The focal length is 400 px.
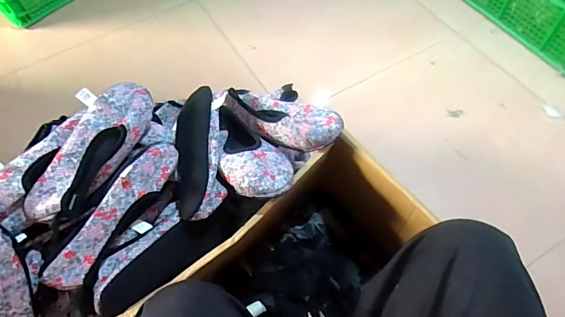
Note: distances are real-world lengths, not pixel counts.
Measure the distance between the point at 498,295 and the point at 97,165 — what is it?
1.875 feet

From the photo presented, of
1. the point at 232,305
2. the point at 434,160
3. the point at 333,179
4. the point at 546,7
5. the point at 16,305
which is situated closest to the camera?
the point at 232,305

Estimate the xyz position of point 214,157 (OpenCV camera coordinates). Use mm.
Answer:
(-110, -1, 637)

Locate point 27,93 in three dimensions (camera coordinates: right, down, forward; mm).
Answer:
(-789, -203, 1228)

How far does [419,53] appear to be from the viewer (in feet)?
3.755

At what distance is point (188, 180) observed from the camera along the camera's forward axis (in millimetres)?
624

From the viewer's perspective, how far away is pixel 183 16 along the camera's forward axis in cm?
130.8

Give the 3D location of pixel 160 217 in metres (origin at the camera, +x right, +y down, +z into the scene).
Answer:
(-0.209, 0.101, 0.678)

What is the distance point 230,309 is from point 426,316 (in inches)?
8.53

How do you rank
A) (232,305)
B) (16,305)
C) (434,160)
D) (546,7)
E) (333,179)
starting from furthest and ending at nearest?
(546,7)
(434,160)
(333,179)
(16,305)
(232,305)

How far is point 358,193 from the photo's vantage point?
0.806 metres

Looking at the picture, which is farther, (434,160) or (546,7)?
(546,7)

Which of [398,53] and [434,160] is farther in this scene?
[398,53]

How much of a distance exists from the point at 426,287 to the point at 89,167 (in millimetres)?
508

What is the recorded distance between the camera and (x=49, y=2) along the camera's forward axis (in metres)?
1.317

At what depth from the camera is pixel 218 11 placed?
52.02 inches

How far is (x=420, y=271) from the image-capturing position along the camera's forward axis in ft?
1.548

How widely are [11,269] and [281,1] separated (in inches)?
41.60

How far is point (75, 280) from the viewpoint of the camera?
0.561 metres

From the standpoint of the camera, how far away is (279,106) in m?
0.713

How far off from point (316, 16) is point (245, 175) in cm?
79.7

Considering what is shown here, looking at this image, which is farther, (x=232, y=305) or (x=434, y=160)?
(x=434, y=160)

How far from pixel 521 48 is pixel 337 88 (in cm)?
60.2
